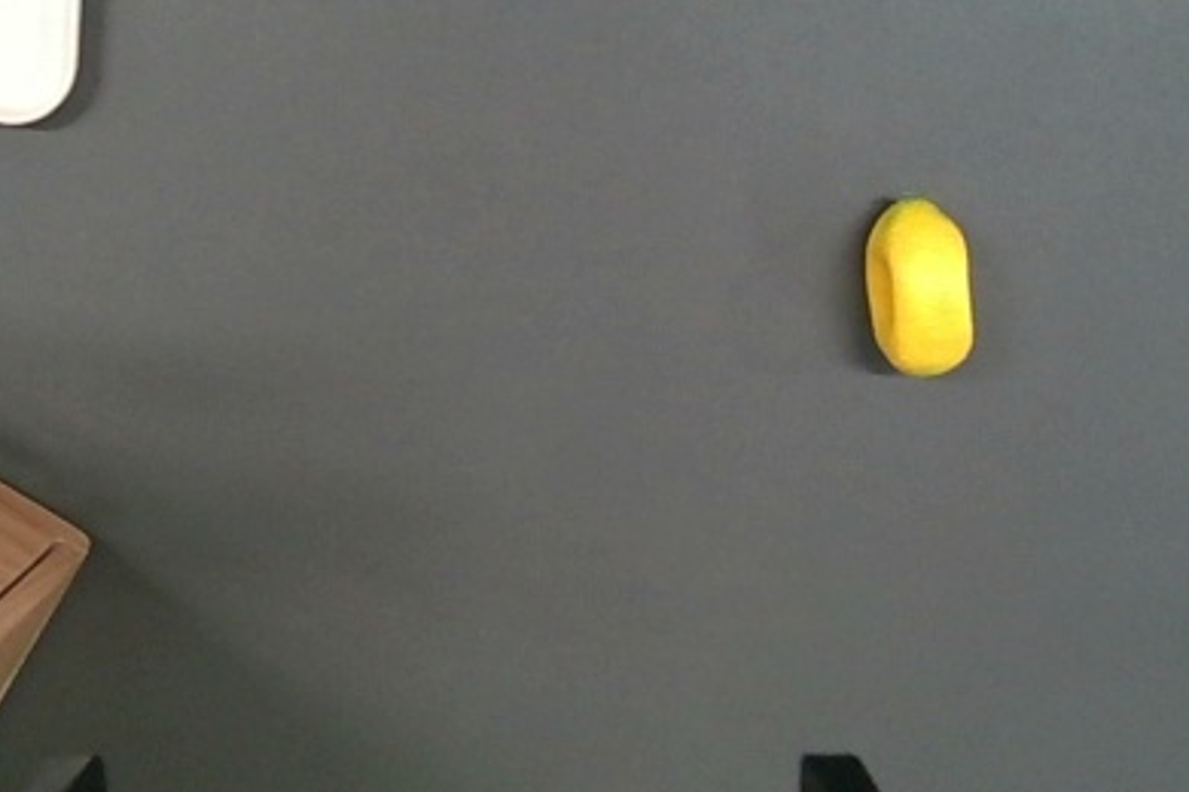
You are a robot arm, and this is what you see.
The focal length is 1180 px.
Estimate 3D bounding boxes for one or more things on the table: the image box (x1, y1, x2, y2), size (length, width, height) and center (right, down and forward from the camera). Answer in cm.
1. yellow object: [866, 198, 973, 378]; [7.6, 4.0, 5.2]; [15.1, -5.3, 56.8] cm

